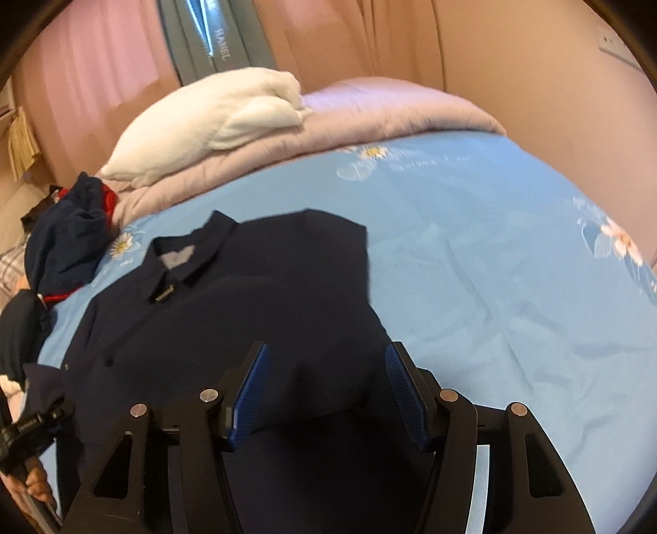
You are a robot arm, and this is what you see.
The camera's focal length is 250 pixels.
What's the camera's distance to the point at 302,192? Answer in a sentence. -> The camera is separated from the point at 302,192 by 38.2 centimeters.
Quick one: the point at 446,120 or the point at 250,394, which is farther out from the camera? Answer in a sentence. -> Between the point at 250,394 and the point at 446,120, the greater distance from the camera belongs to the point at 446,120.
Which of the point at 511,236 and the point at 177,270 is at the greater distance from the camera? Answer in a sentence. -> Of the point at 511,236 and the point at 177,270, the more distant from the viewpoint is the point at 177,270.
